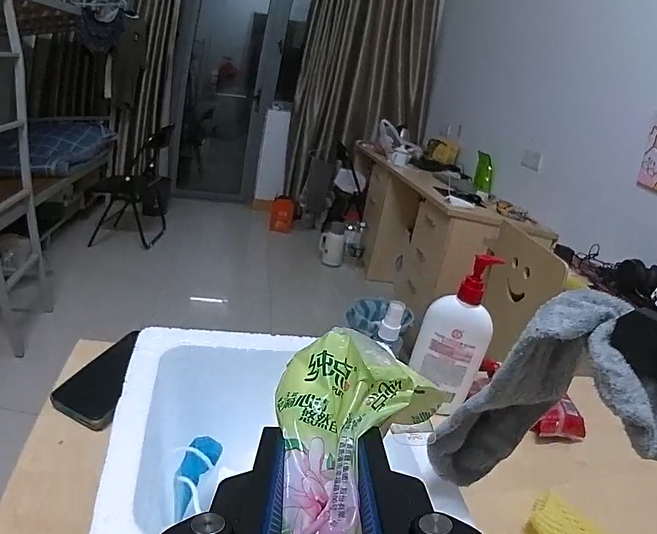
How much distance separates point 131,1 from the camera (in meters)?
2.728

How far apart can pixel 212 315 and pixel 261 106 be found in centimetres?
217.9

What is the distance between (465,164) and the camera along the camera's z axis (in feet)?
9.066

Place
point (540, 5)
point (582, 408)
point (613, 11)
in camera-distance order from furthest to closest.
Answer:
point (540, 5)
point (613, 11)
point (582, 408)

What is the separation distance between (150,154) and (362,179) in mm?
1632

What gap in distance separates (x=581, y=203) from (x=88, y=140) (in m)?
3.054

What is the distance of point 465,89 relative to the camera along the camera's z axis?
111.06 inches

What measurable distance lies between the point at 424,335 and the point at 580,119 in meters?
1.744

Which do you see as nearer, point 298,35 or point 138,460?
point 138,460

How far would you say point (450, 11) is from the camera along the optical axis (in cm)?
310.1

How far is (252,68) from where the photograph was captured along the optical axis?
11.113 feet

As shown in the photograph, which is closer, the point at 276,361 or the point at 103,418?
the point at 276,361

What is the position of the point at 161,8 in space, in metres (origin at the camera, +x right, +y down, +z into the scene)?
(-1.275, -2.096, 2.865)

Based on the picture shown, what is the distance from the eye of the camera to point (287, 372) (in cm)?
13.0

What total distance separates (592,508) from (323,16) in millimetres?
3621

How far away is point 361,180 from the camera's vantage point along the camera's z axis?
3.075m

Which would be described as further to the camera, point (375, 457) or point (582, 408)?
point (582, 408)

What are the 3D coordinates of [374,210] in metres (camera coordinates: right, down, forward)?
(0.287, -0.358, 2.734)

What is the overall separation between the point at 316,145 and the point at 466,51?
1409 mm

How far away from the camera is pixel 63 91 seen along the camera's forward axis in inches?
116.64

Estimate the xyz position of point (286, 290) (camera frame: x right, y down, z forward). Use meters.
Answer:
(-0.227, 0.126, 2.392)

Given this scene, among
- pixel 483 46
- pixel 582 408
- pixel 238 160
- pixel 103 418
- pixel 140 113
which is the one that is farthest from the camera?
pixel 238 160

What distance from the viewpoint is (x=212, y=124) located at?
11.556 feet
